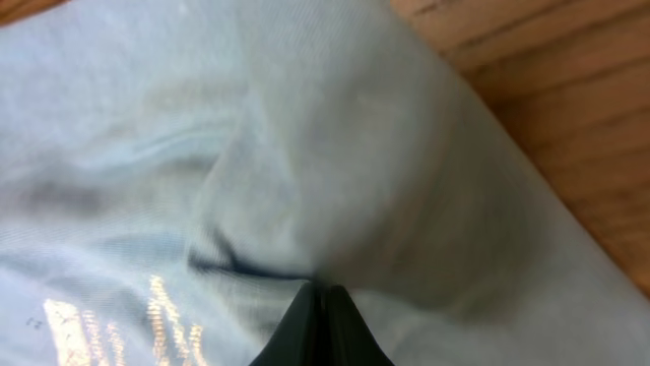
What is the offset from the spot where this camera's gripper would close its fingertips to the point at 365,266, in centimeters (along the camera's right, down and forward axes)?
(1.4, -0.8, 0.8)

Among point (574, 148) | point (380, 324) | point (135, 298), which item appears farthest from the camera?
point (135, 298)

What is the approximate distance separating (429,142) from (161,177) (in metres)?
0.088

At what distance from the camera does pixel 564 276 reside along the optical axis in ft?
0.298

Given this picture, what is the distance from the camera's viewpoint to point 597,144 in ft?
0.267

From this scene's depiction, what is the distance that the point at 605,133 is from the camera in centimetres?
8.0

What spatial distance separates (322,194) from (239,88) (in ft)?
0.132

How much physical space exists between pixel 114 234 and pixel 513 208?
0.439ft

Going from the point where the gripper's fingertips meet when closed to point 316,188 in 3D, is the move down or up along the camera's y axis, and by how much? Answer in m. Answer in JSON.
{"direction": "up", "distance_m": 0.033}

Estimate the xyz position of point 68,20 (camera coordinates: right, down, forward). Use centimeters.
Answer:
(-8.4, -5.3, 10.8)

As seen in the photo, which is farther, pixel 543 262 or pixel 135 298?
pixel 135 298

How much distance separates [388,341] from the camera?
109 mm

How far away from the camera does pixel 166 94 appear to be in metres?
0.105

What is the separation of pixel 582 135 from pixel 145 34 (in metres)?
0.127

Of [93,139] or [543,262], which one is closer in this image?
[543,262]

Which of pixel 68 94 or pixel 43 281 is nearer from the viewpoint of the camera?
pixel 68 94

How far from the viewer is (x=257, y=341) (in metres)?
0.120

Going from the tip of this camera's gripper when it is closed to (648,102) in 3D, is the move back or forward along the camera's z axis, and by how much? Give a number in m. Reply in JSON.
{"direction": "back", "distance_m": 0.018}

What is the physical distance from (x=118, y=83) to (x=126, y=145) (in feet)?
0.068

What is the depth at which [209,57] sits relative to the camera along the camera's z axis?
0.324 feet

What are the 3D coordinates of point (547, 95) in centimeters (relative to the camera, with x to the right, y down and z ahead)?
(5.6, -2.2, 8.1)

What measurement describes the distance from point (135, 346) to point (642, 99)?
0.189 meters

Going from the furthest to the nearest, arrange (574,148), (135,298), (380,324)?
1. (135,298)
2. (380,324)
3. (574,148)

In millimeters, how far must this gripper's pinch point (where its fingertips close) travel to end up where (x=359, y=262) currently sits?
17

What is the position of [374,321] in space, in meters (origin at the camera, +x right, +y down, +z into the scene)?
(0.017, 0.046, 0.108)

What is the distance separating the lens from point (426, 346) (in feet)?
0.351

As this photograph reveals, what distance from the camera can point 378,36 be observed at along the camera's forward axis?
3.39 inches
